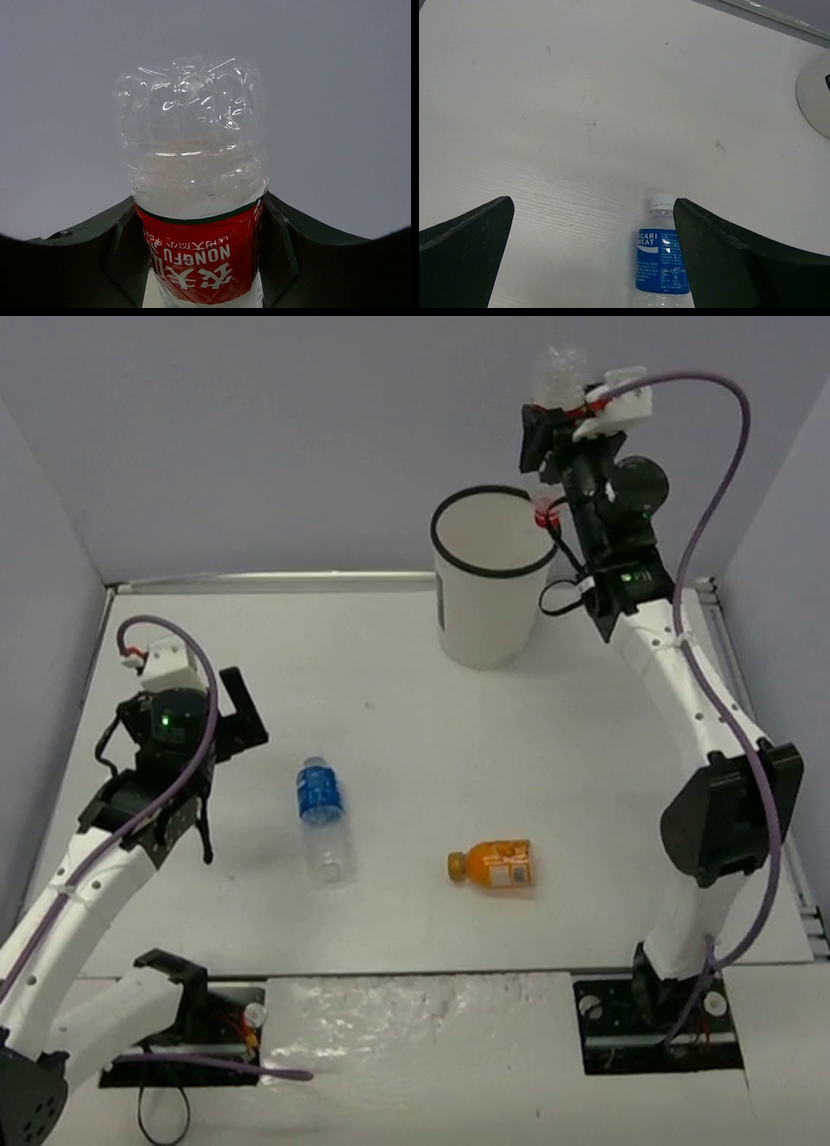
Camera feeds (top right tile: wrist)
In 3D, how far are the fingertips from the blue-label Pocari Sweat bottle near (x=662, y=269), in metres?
about 0.180 metres
